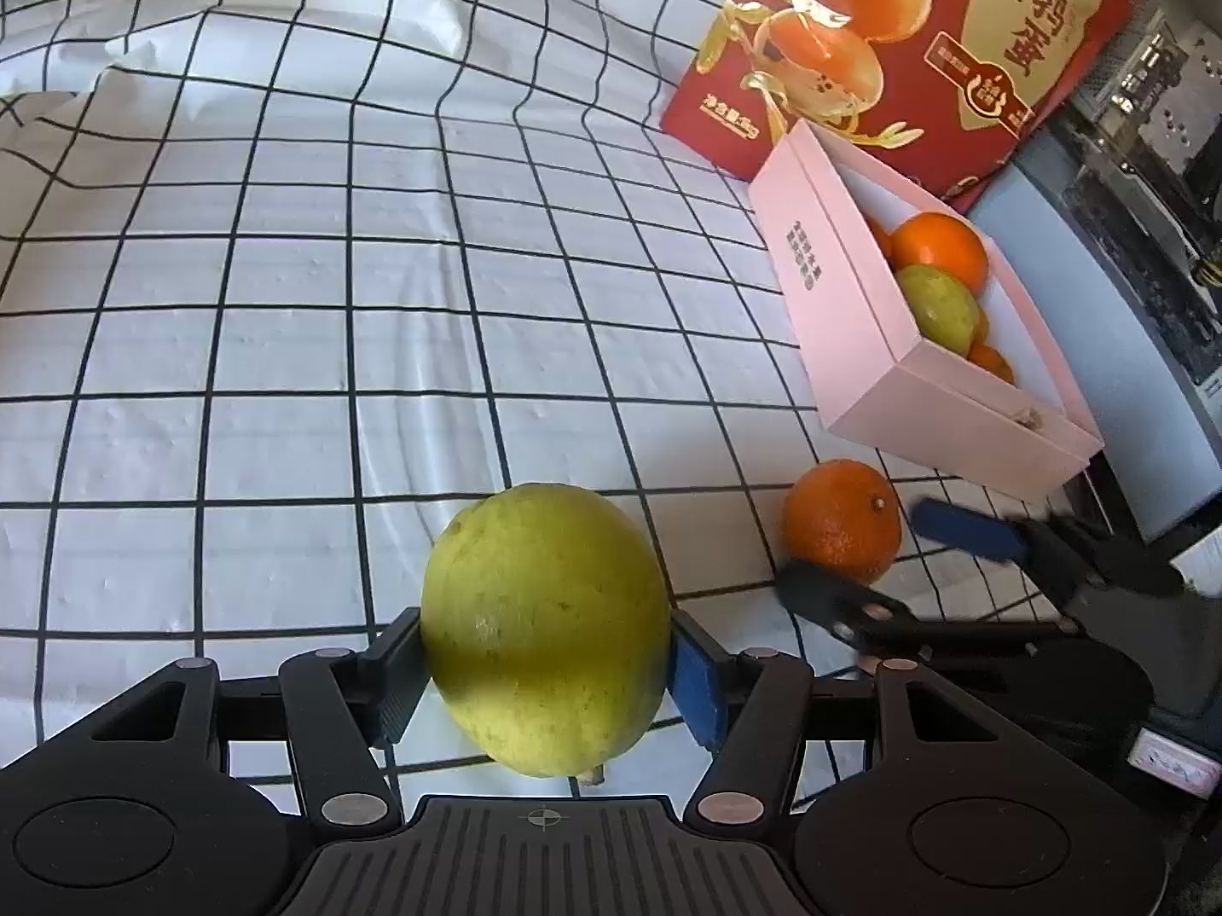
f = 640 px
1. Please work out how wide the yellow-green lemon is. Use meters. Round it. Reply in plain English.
It's about 0.05 meters across.
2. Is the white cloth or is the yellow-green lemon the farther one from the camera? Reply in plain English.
The white cloth, it's more distant.
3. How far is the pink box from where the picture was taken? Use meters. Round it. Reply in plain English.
The camera is 0.25 meters from the pink box.
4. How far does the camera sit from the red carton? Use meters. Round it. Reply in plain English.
0.27 meters.
